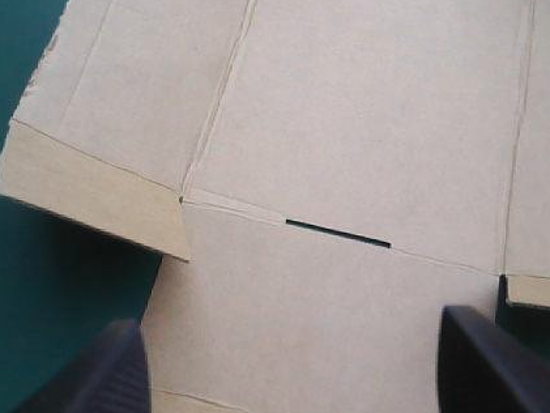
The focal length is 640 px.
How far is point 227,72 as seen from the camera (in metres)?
0.401

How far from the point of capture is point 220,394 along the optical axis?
0.327 m

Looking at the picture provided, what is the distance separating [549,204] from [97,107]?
0.270 meters

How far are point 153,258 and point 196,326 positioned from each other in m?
0.045

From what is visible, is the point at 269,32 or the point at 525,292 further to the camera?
the point at 269,32

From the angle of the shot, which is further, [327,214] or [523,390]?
[327,214]

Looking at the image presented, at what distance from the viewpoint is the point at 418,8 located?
1.382ft

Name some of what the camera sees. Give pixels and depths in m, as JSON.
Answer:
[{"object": "flat panel", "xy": [316, 316], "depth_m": 0.342}]

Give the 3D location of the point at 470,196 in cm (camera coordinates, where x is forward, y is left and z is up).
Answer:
(36.9, -11.2, 0.6)

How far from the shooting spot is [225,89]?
0.396m

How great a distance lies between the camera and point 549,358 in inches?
13.19

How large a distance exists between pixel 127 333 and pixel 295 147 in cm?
27.9

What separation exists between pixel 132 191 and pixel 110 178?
1.4 centimetres

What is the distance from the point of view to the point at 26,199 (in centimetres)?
25.9

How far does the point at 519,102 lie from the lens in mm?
393

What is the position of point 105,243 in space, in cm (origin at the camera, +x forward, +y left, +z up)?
(35.8, 9.3, -2.0)

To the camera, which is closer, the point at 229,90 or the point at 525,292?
the point at 525,292

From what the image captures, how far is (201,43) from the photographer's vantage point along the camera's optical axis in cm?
40.9
